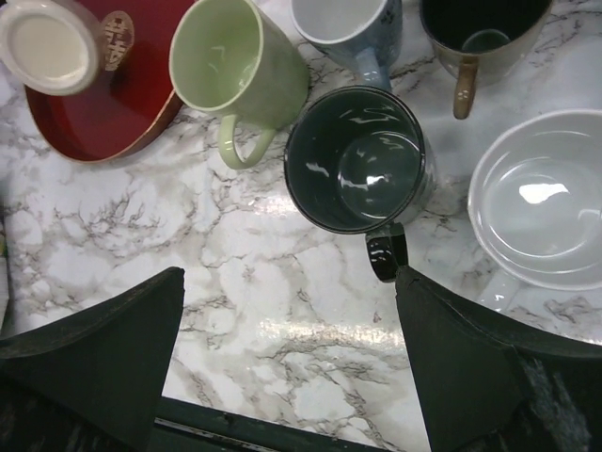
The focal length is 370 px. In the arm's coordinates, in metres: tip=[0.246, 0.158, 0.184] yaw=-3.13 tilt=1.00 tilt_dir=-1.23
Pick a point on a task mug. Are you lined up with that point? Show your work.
Task mug: at (360, 164)
Going straight down, the gripper lands at: (390, 261)
Gap right in the picture ~ -0.021 m
Gap up in the picture ~ 0.079 m
Picture right, in the arm's axes = (cos(yaw), sin(yaw)) = (cos(-3.13), sin(-3.13)) = (-1.000, -0.012)
Picture up, in the arm's axes = (-sin(yaw), cos(yaw)) = (0.012, -1.000)
Move = gap right * picture right + gap up * picture up = -0.021 * (-1.000, -0.012) + 0.079 * (0.012, -1.000) = (0.022, -0.079) m
Target = tip + move = (0.246, 0.158) + (0.022, -0.079) = (0.268, 0.079) m
Distance to move = sqrt(0.022**2 + (-0.079)**2) = 0.082 m
Lined up (within 0.02 m)? 0.082 >= 0.02, so no
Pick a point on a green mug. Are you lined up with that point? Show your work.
Green mug: at (237, 70)
Going straight down, the gripper lands at: (390, 261)
Gap right in the picture ~ -0.133 m
Gap up in the picture ~ 0.178 m
Picture right, in the arm's axes = (cos(yaw), sin(yaw)) = (cos(-3.13), sin(-3.13)) = (-1.000, -0.012)
Picture up, in the arm's axes = (-sin(yaw), cos(yaw)) = (0.012, -1.000)
Move = gap right * picture right + gap up * picture up = -0.133 * (-1.000, -0.012) + 0.178 * (0.012, -1.000) = (0.135, -0.176) m
Target = tip + move = (0.246, 0.158) + (0.135, -0.176) = (0.381, -0.018) m
Distance to move = sqrt(0.135**2 + (-0.176)**2) = 0.222 m
Lined up (within 0.02 m)? 0.222 >= 0.02, so no
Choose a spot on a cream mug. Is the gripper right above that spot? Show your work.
Cream mug: at (51, 38)
Going straight down, the gripper lands at: (390, 261)
Gap right in the picture ~ -0.288 m
Gap up in the picture ~ 0.209 m
Picture right, in the arm's axes = (cos(yaw), sin(yaw)) = (cos(-3.13), sin(-3.13)) = (-1.000, -0.012)
Picture up, in the arm's axes = (-sin(yaw), cos(yaw)) = (0.012, -1.000)
Move = gap right * picture right + gap up * picture up = -0.288 * (-1.000, -0.012) + 0.209 * (0.012, -1.000) = (0.291, -0.206) m
Target = tip + move = (0.246, 0.158) + (0.291, -0.206) = (0.537, -0.048) m
Distance to move = sqrt(0.291**2 + (-0.206)**2) = 0.357 m
Lined up (within 0.02 m)? 0.357 >= 0.02, so no
